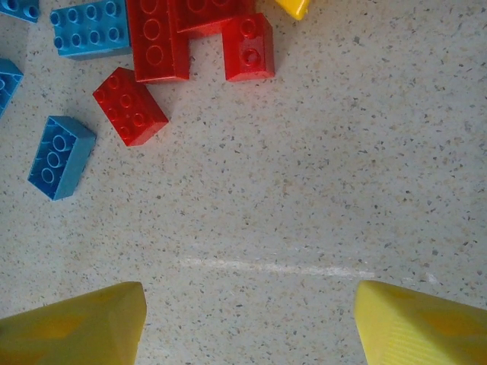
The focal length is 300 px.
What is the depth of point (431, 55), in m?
0.171
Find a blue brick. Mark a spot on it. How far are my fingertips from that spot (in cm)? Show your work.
Where the fingertips would meet: pixel (249, 296), depth ≈ 9.3 cm
Blue brick: pixel (66, 144), depth ≈ 23.3 cm
Forward = object depth - fingertip depth = 23.3 - 9.3 = 14.0 cm
Right of the fingertips ≈ -14.2 cm
Down from the fingertips ≈ -6.7 cm
Distance = √(forward² + right² + down²) = √(14.0² + (-14.2)² + (-6.7)²) = 21.0 cm
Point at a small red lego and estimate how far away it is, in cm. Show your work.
Location: (125, 100)
Opposite edges: (109, 119), (149, 93)
Apparent span = √((149 - 109)² + (119 - 93)²) = 48 px
Physical span ≈ 3.5 cm
Distance from the camera = focal length · physical span / apparent span = 300 · 3.5 / 48 = 21.9 cm
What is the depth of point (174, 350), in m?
0.274
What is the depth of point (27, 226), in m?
0.296
